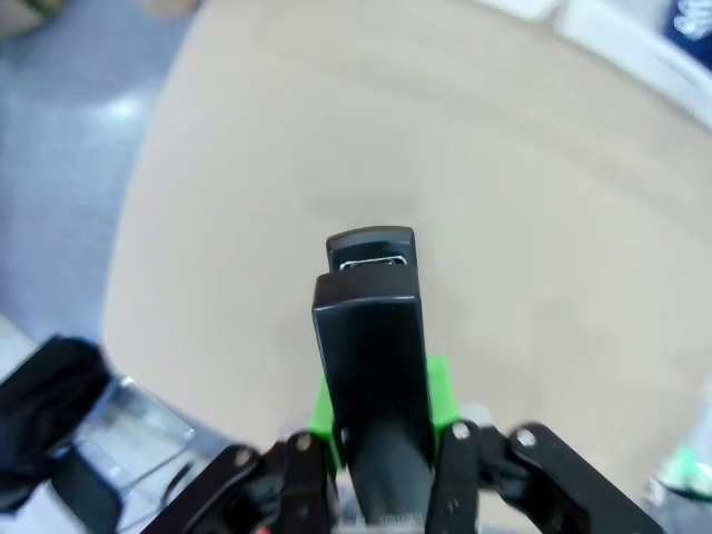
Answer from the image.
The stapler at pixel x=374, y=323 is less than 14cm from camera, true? Yes.
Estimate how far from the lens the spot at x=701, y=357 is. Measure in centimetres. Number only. 28.3
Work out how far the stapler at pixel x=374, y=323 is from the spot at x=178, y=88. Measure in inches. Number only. 12.3
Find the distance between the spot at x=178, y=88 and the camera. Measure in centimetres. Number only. 30.4
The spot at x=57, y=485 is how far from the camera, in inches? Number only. 42.7
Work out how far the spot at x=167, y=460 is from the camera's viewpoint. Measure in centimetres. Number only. 142.8
